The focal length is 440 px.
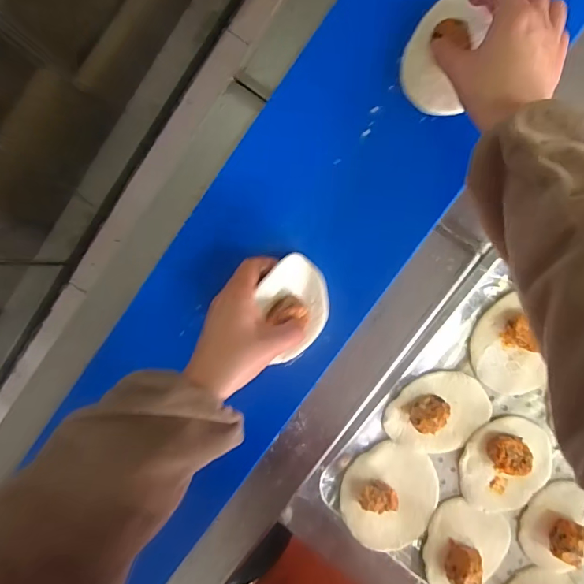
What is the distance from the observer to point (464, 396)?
0.454 metres

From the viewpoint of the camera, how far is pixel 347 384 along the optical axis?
428mm

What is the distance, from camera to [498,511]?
1.498ft

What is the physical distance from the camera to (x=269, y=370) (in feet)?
1.410

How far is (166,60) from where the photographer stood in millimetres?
808

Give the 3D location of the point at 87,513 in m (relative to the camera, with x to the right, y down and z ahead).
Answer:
(-0.126, 0.136, 0.277)

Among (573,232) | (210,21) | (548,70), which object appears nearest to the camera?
(573,232)

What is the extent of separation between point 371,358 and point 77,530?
26.9 cm

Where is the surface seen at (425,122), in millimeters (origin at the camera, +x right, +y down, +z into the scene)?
(123, -156, 400)

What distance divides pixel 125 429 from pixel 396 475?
0.299 m

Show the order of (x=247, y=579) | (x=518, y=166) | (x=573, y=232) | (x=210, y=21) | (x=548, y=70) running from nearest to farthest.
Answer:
(x=573, y=232) < (x=518, y=166) < (x=548, y=70) < (x=247, y=579) < (x=210, y=21)

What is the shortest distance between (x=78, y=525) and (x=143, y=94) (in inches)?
30.27

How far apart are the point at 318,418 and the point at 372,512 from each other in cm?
12.3

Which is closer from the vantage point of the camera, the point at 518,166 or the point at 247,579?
the point at 518,166

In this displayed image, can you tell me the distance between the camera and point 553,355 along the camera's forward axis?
25.0 centimetres

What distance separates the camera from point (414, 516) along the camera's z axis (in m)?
0.465

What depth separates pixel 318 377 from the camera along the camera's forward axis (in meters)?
0.428

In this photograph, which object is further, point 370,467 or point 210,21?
point 210,21

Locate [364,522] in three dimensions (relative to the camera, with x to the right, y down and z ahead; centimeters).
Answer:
(7.7, 24.2, 46.1)

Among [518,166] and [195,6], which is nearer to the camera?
[518,166]

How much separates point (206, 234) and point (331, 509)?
31.4cm

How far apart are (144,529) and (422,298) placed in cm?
29.4

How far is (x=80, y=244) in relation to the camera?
35.07 inches
